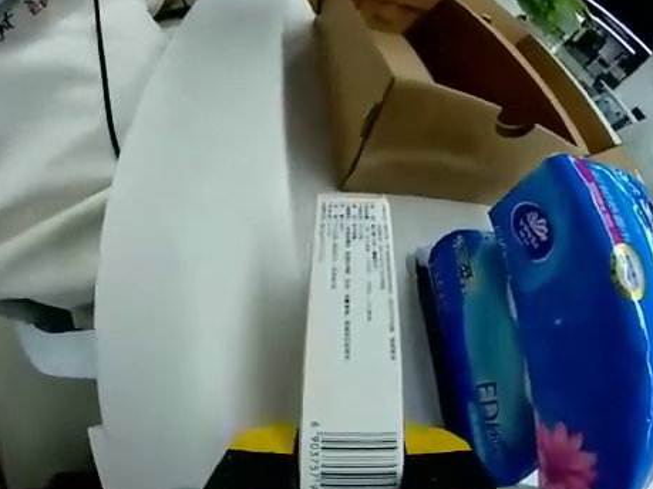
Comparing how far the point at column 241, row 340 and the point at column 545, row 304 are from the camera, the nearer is the point at column 545, row 304.
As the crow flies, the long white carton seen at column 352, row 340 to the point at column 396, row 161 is 12 centimeters.
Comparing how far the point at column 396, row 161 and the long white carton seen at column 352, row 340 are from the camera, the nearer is the long white carton seen at column 352, row 340.
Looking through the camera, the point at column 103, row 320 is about 13 centimeters away.
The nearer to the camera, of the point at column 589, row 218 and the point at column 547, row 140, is the point at column 589, row 218.
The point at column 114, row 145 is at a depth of 18 centimeters.
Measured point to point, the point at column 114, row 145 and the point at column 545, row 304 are 28 centimeters apart.
